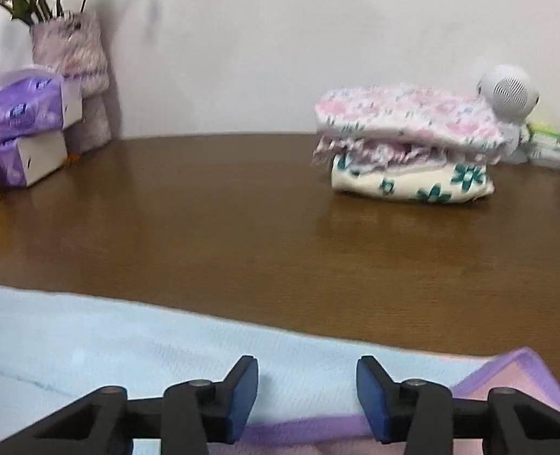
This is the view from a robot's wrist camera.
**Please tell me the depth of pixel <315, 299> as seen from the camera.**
Its depth is about 254 millimeters.

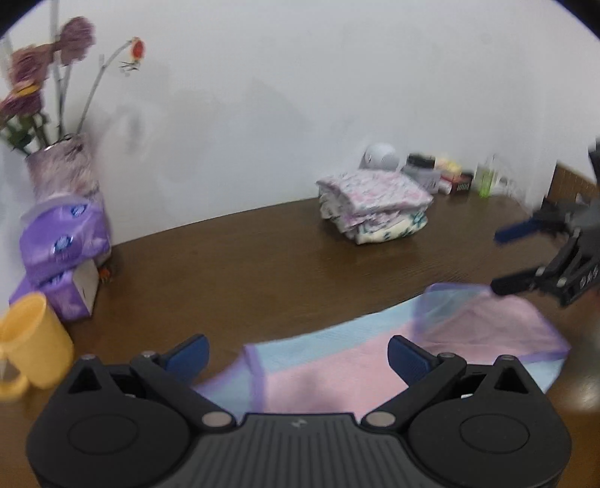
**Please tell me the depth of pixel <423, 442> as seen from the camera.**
Its depth is about 49 millimeters.

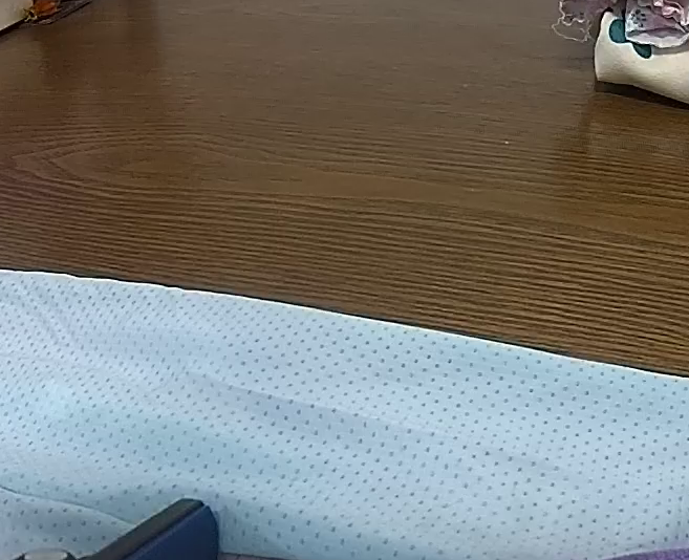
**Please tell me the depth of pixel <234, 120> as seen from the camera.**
Its depth is about 347 millimeters.

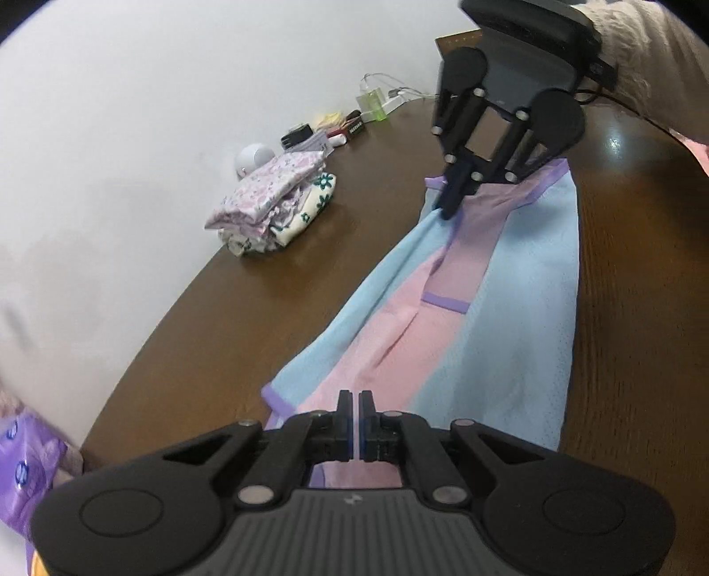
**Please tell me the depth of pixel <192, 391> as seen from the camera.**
Its depth is about 325 millimeters.

